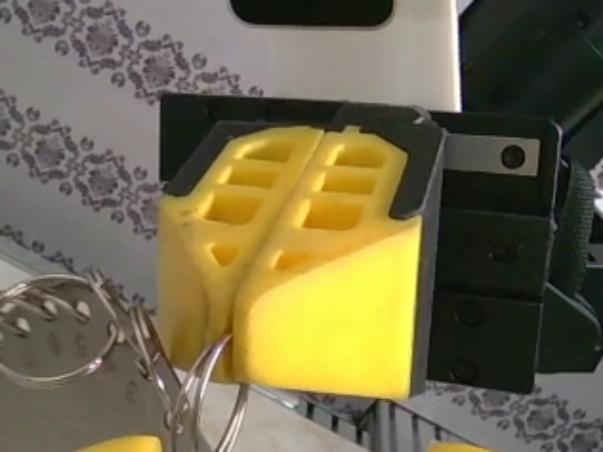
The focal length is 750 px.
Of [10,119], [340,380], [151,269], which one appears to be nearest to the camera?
[340,380]

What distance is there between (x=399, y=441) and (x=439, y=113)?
657 mm

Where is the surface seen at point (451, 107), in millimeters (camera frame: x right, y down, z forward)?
(39, -31, 196)

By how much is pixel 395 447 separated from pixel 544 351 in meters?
0.532

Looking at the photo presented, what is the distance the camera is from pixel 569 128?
0.251 m

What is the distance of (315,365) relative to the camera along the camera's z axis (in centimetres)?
12.3

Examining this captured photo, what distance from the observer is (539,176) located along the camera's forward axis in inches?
7.29

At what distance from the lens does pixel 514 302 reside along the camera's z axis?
0.182m

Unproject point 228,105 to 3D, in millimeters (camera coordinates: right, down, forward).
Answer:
(-19, -31, 191)

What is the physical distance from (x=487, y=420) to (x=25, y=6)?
643 millimetres

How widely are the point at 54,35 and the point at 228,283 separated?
0.640 meters

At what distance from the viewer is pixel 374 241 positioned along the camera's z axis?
126 millimetres

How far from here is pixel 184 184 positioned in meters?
0.148

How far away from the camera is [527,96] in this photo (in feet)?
0.799

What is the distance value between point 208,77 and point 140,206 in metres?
0.156

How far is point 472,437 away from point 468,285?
0.717 metres

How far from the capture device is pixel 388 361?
0.429ft

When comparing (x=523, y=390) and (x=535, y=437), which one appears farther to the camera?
(x=535, y=437)

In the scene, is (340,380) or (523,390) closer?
(340,380)

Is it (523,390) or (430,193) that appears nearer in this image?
(430,193)

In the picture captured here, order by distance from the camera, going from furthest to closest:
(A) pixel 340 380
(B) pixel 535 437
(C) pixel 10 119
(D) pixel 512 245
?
(B) pixel 535 437 > (C) pixel 10 119 > (D) pixel 512 245 > (A) pixel 340 380

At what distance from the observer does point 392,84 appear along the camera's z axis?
193mm

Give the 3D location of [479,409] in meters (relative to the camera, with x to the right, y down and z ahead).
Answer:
(0.196, 0.201, 0.835)
